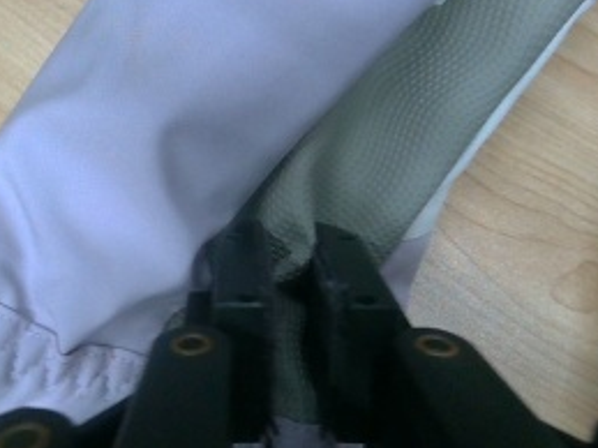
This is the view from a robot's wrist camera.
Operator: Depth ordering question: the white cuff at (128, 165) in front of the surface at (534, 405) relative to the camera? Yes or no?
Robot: Yes
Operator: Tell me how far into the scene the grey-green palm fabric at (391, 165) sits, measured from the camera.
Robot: 11.4 cm
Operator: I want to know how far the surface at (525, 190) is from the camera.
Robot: 13.8 cm
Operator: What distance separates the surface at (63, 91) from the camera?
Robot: 8.0 cm
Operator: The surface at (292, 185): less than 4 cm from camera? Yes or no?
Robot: No
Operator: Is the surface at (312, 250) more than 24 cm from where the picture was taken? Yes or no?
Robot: No
